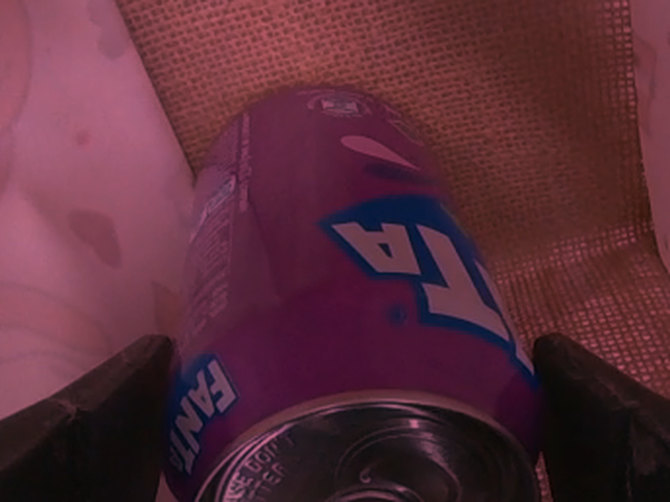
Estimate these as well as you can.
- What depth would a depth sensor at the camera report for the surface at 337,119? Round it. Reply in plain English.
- The surface at 337,119 has a depth from the camera of 17 cm.
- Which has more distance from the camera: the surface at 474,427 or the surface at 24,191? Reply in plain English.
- Of the surface at 24,191 and the surface at 474,427, the camera is farther from the surface at 24,191.
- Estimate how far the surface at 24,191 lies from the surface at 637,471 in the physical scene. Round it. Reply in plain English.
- The distance separating the surface at 637,471 and the surface at 24,191 is roughly 17 cm.
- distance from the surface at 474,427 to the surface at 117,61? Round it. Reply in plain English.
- The vector from the surface at 474,427 to the surface at 117,61 has a length of 13 cm.
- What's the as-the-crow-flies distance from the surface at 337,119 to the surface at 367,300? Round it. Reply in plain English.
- From the surface at 337,119 to the surface at 367,300 it is 6 cm.
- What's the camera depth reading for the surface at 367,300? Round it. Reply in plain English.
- Relative to the camera, the surface at 367,300 sits at a depth of 11 cm.
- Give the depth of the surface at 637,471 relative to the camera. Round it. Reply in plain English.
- From where the picture was taken, the surface at 637,471 is about 9 cm away.
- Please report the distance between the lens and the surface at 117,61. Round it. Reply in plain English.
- Seen from the camera, the surface at 117,61 lies at a depth of 19 cm.
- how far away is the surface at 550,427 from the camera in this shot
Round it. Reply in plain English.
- The surface at 550,427 has a depth from the camera of 13 cm.
